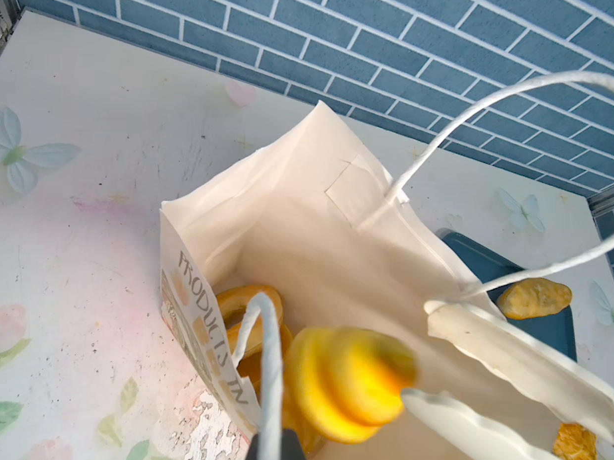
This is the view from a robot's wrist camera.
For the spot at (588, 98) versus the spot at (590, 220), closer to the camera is the spot at (588, 98).
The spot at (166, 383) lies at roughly 0.339 metres from the camera.
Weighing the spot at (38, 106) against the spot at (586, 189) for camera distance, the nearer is the spot at (38, 106).
